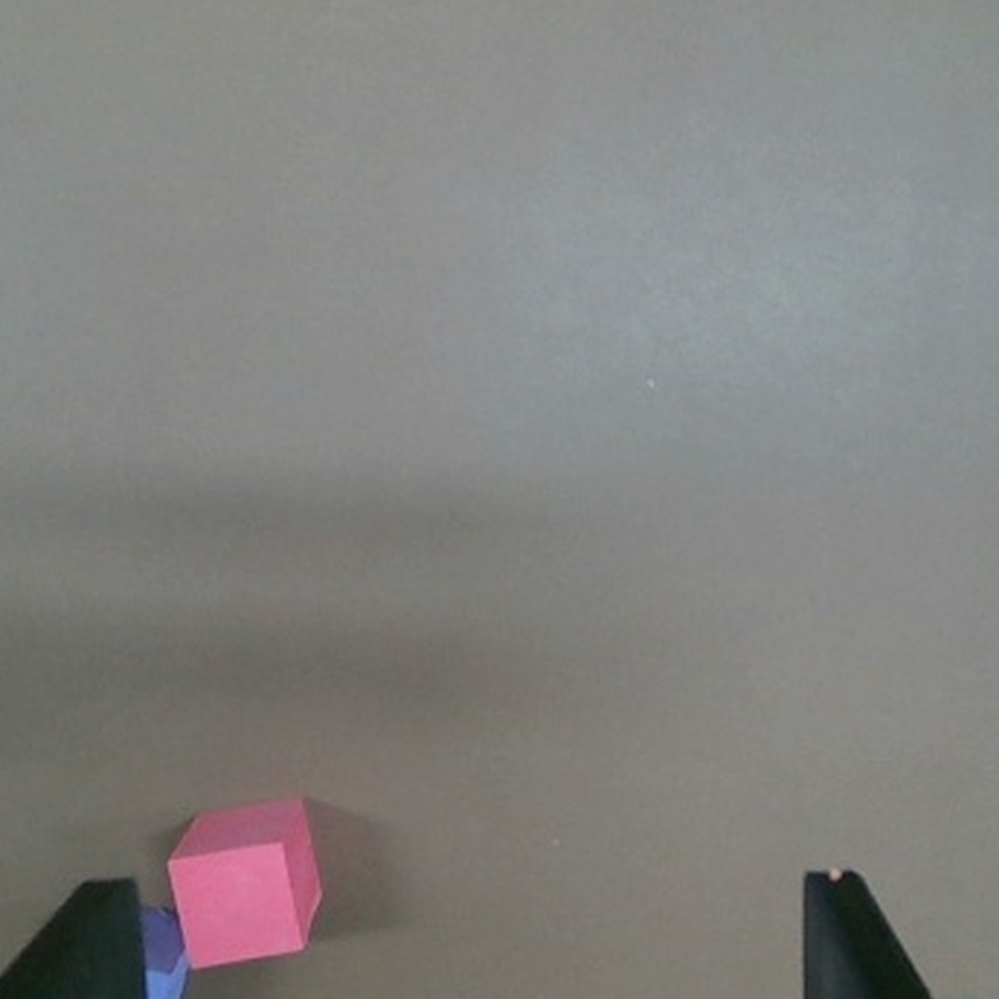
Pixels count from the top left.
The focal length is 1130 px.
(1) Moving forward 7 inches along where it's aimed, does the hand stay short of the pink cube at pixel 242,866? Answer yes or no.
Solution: yes
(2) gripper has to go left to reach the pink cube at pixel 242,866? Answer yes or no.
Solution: yes
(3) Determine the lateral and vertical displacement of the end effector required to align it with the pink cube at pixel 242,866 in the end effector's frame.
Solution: 5.5 inches to the left, 7.0 inches down
